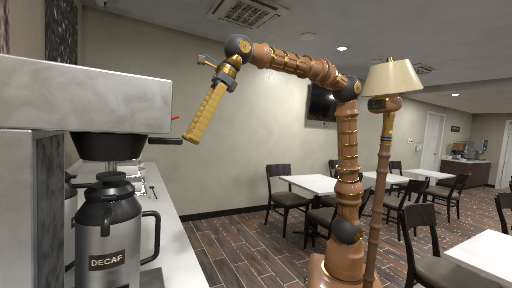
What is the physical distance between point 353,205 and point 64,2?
2423 millimetres

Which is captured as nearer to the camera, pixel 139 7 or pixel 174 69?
pixel 139 7

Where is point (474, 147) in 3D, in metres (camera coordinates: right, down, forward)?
(7.123, 0.114, 7.117)

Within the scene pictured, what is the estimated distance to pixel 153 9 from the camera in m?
2.306

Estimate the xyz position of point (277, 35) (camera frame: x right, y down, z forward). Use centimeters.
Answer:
(26.8, -135.4, 272.5)

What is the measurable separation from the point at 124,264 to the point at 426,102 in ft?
24.572

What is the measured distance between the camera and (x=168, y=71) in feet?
9.132

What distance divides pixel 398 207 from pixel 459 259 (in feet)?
6.440

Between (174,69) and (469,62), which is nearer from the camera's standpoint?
(174,69)

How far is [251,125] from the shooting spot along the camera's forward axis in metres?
3.442

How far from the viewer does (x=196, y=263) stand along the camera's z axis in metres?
0.865

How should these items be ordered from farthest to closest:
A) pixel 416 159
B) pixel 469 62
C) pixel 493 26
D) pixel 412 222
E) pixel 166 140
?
pixel 416 159 > pixel 469 62 > pixel 493 26 > pixel 412 222 > pixel 166 140

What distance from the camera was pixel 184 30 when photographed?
109.63 inches

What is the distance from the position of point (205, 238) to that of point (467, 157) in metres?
8.943

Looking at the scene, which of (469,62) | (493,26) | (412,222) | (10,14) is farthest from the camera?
(469,62)

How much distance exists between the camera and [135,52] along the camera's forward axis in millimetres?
2589

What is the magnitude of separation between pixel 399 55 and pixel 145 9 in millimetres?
3300

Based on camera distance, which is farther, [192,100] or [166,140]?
[192,100]

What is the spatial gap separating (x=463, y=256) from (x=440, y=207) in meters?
4.358

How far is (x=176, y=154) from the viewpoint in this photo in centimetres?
294.1

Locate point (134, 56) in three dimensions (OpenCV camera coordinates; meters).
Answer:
(-1.441, -1.038, 2.589)

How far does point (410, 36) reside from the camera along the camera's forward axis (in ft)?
8.143

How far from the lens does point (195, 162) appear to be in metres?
3.077
